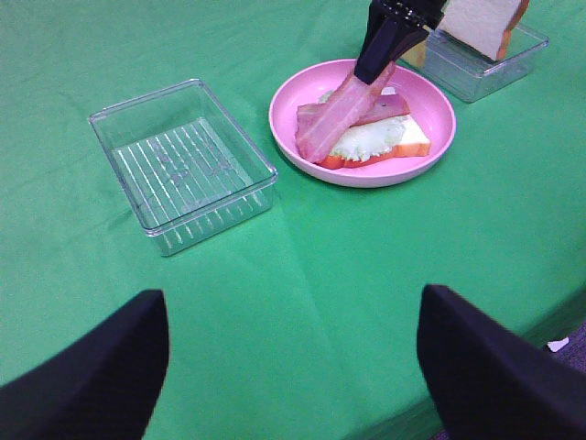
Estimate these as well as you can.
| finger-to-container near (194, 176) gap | 0.396 meters |
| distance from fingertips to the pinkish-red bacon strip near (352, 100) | 0.383 meters |
